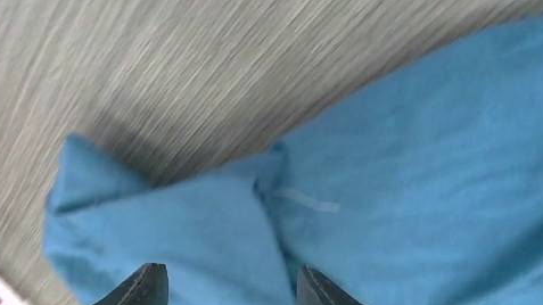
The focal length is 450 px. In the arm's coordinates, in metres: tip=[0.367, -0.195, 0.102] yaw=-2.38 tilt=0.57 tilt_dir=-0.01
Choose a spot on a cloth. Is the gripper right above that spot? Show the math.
Cloth: at (441, 194)
Spot straight below the gripper: (283, 209)
Offset right in the picture: about 0.059 m
Offset up in the picture: about 0.017 m
Picture right, in the arm's axes = (cos(yaw), sin(yaw)) = (cos(-2.38), sin(-2.38)) = (-0.724, -0.690)
Picture up, in the arm's axes = (-sin(yaw), cos(yaw)) = (0.690, -0.724)
Move = offset right * picture right + offset up * picture up = 0.059 * (-0.724, -0.690) + 0.017 * (0.690, -0.724) = (-0.031, -0.053) m
New position = tip + move = (0.367, -0.195) + (-0.031, -0.053) = (0.336, -0.248) m
Distance to move = sqrt((-0.031)^2 + (-0.053)^2) = 0.061 m
Lined up (within 0.02 m)? 0.061 >= 0.02, so no
